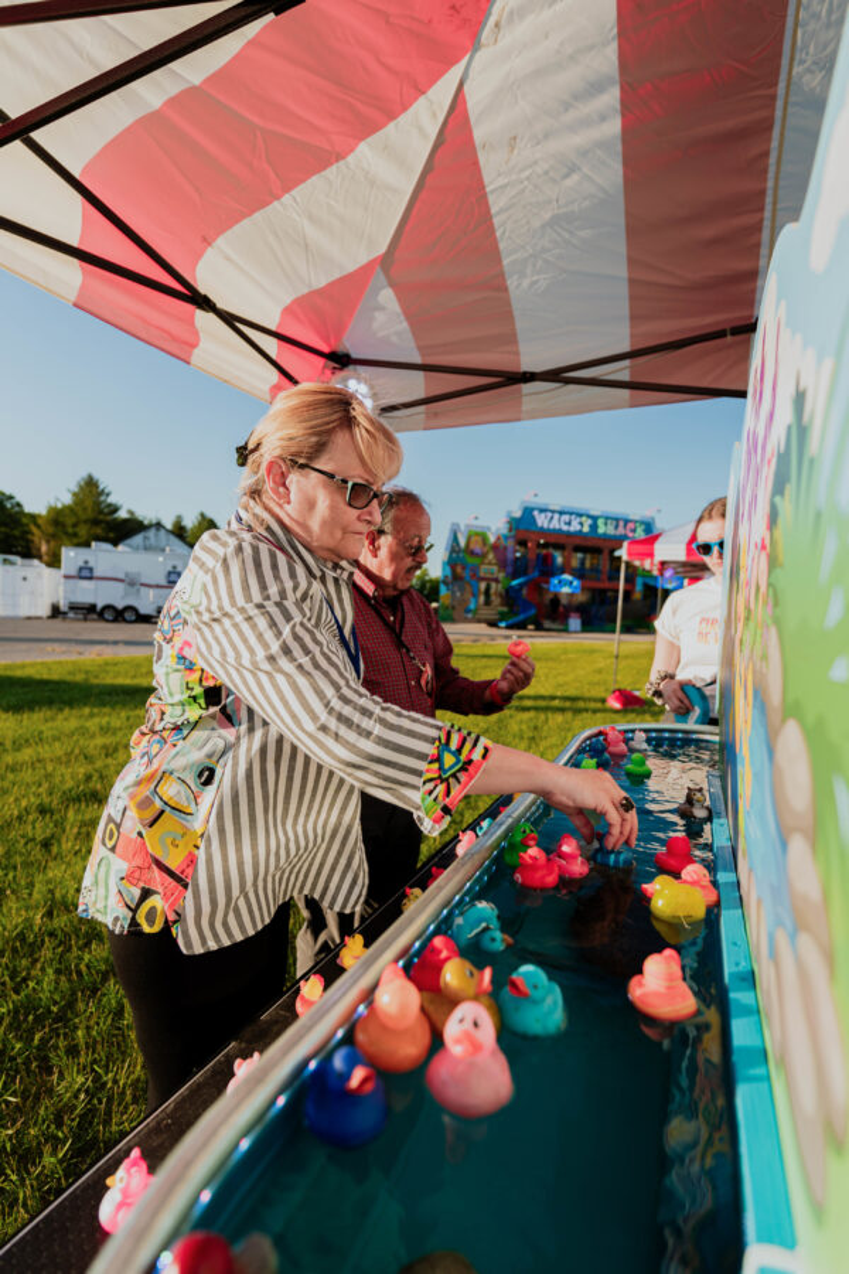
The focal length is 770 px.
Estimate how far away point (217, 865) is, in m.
1.017
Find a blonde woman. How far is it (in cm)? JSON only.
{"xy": [272, 742], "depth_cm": 102.5}
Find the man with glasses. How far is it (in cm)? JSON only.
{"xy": [399, 683], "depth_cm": 163.8}
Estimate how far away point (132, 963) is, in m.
1.052
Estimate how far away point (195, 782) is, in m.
1.017
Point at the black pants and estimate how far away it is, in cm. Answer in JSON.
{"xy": [195, 997], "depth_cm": 109.3}
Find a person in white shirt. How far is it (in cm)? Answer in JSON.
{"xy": [691, 623], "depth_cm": 230.0}
